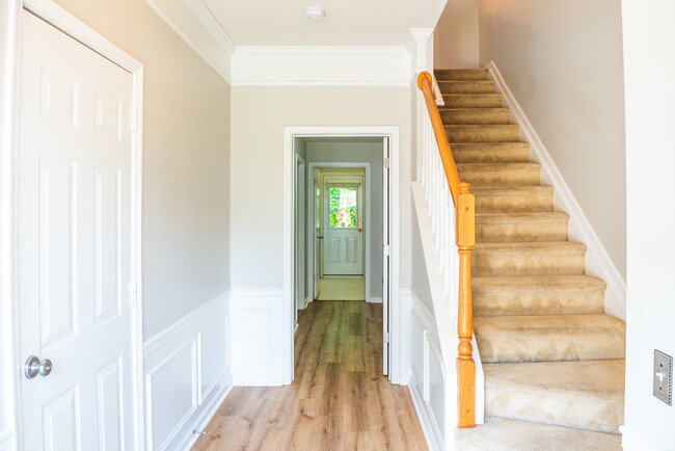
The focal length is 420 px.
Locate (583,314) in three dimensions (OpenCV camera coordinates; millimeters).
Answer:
(1464, 529, 2490)

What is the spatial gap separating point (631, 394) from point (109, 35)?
7.06 feet

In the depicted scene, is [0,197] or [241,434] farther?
[241,434]

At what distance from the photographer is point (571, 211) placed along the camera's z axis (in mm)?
2893

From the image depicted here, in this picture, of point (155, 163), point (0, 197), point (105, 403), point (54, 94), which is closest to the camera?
point (0, 197)

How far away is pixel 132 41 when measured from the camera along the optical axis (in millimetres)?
1873

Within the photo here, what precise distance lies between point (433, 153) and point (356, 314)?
369 cm

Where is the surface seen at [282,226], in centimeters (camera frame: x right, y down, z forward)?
(-44, 0, 340)

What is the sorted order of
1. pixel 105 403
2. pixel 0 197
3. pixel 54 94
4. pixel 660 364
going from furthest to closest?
pixel 105 403
pixel 54 94
pixel 0 197
pixel 660 364

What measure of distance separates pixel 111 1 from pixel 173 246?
3.91ft

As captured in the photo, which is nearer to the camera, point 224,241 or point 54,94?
point 54,94

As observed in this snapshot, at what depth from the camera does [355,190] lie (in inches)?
378

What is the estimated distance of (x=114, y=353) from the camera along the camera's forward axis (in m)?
1.73

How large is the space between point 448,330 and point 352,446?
101cm

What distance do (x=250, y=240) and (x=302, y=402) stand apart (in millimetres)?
1303

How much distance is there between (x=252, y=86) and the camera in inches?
133

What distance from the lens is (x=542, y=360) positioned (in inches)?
87.3

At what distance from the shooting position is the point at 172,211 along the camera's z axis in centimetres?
228

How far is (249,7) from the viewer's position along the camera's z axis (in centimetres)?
265

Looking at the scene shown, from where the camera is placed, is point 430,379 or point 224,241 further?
point 224,241

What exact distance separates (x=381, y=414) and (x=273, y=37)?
283 cm

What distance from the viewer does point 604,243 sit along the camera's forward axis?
101 inches

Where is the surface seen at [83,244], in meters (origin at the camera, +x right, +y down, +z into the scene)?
(-0.92, 0.07, 1.52)
